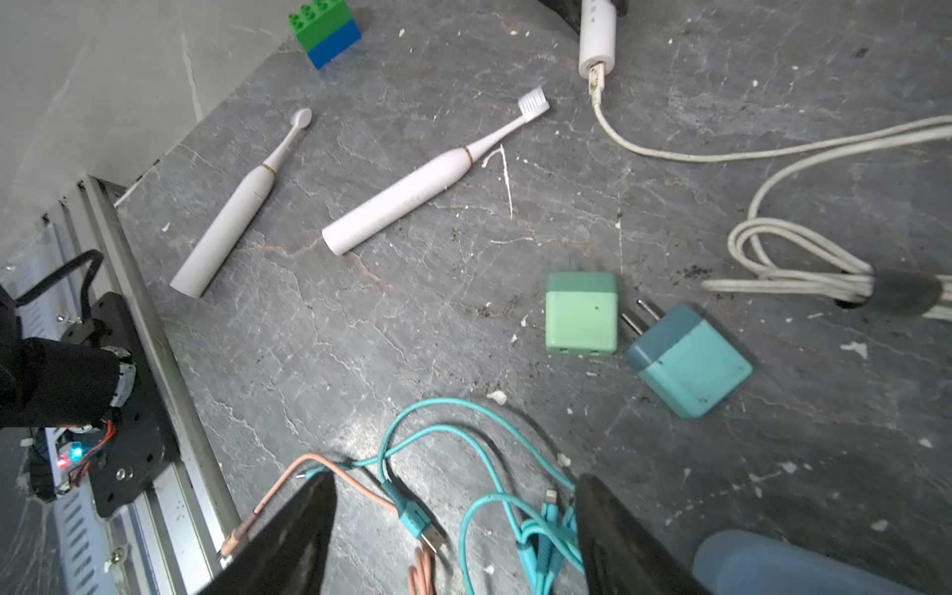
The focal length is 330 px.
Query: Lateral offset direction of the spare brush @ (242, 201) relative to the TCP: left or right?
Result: left
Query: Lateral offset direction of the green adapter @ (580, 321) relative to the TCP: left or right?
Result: right
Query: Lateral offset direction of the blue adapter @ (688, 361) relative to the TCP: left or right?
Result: right
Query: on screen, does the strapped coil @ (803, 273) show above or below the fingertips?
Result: above
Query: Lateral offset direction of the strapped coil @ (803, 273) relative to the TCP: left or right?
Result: right
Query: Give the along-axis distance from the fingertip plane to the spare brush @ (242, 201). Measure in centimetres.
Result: 26.0
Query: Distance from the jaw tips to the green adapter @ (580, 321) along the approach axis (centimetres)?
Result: 10.8
